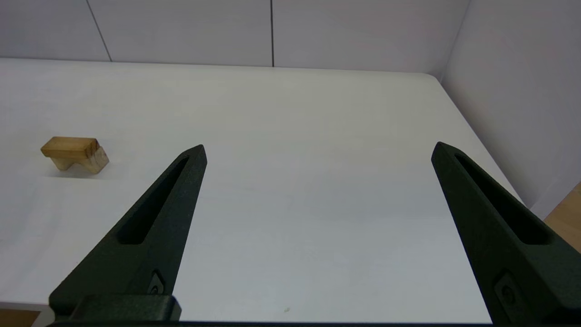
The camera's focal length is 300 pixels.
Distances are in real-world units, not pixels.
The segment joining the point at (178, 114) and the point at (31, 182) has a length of 9.8 inches.
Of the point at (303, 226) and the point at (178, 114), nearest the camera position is the point at (303, 226).
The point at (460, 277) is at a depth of 11.6 inches.
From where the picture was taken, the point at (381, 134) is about 19.2 inches away.
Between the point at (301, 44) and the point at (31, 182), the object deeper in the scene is the point at (301, 44).
